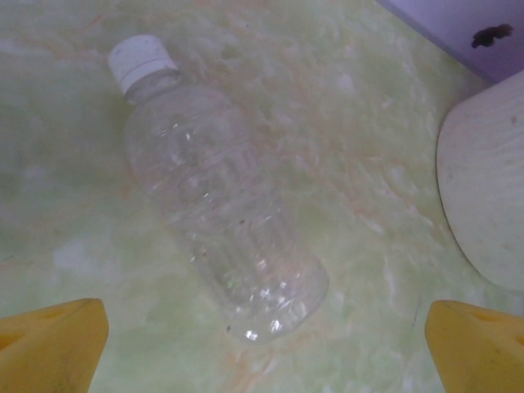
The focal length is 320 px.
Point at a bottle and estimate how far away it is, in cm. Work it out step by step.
Position in the image: (195, 160)
Endpoints: (126, 40), (297, 325)
Span in the image = sqrt((297 - 126)^2 + (325 - 40)^2) = 332 px
True span ≈ 16.1 cm
Distance = focal length * true span / span in the image = 320 * 16.1 / 332 = 15.5 cm
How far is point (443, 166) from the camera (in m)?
0.317
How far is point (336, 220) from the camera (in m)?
0.251
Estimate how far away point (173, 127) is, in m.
0.150
